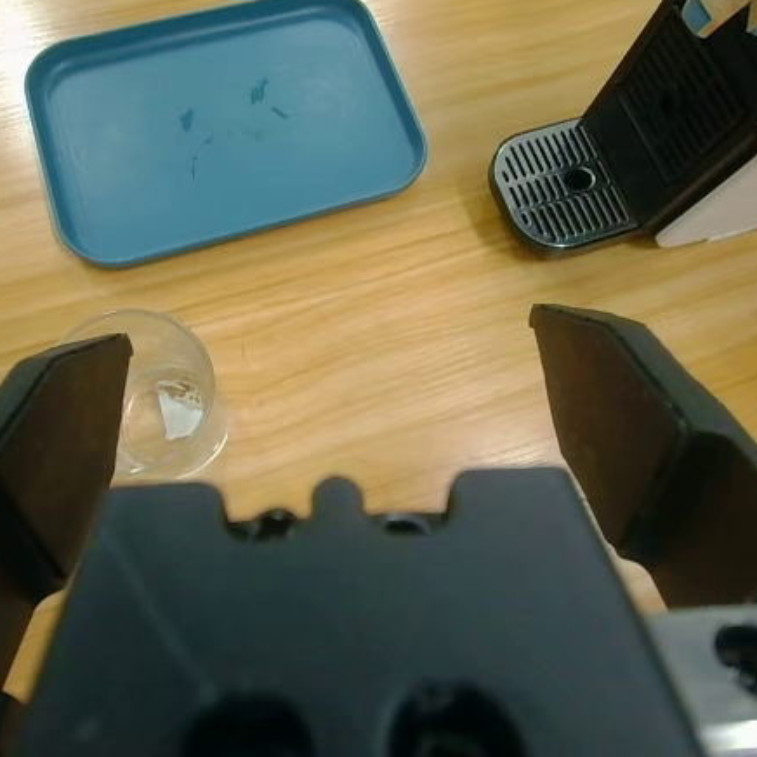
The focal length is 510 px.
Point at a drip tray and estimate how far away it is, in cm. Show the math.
Location: (556, 191)
Edge pixels: (527, 132), (583, 245)
Size in pixels = sqrt((583 - 527)^2 + (245 - 132)^2) = 126 px
Actual size ≈ 8.3 cm
Distance from the camera = focal length * actual size / size in pixels = 510 * 8.3 / 126 = 33.6 cm
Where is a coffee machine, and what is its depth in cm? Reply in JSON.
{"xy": [721, 131], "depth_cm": 24.8}
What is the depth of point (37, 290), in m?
0.309
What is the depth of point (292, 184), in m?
0.335
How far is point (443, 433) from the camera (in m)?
0.300
